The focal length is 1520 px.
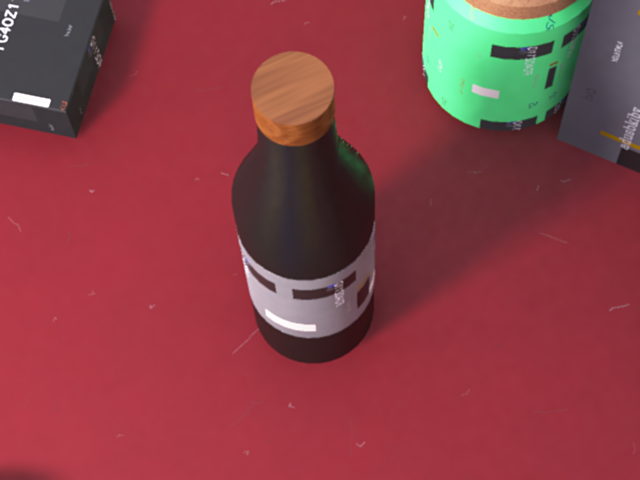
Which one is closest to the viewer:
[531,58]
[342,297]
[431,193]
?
[342,297]

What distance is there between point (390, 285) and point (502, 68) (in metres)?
0.123

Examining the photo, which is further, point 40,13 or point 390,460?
point 40,13

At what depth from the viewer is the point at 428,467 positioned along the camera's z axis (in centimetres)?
72.6

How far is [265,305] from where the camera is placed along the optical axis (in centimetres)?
69.2

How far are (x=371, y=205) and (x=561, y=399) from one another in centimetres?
17.3

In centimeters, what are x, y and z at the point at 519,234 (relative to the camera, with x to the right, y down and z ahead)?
(10.1, -0.3, 77.0)

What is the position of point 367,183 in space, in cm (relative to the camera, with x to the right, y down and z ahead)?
(2.0, -2.3, 62.3)

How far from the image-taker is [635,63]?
0.691m

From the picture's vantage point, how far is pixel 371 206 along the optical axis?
62.6 centimetres

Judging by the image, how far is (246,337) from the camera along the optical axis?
0.754 meters

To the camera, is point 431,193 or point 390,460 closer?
point 390,460

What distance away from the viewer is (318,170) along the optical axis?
57.9 centimetres

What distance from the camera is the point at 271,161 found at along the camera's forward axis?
1.886ft

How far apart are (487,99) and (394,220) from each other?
3.06 inches

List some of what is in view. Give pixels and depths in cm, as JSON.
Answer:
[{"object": "bottle", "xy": [305, 216], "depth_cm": 60.0}]

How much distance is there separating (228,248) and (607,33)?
221 millimetres

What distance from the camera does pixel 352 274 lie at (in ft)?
2.151
